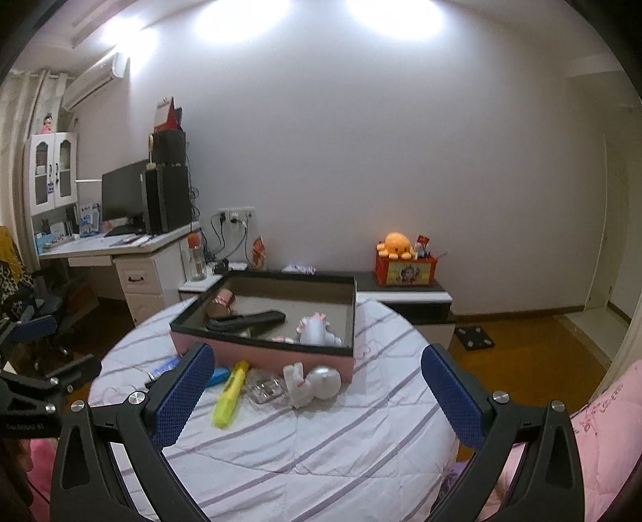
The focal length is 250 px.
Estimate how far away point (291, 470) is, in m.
0.185
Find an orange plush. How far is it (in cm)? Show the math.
Location: (395, 247)
Endpoints: (376, 247), (411, 246)
Apparent span = √((411 - 376)² + (247 - 246)²) = 35 px
Actual span ≈ 19.0 cm
Distance from the camera = focal length × actual span / apparent span = 250 × 19.0 / 35 = 135.7 cm
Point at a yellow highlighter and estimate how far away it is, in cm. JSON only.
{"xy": [221, 417], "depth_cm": 23.0}
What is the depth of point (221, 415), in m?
0.232
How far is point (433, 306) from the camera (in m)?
1.175
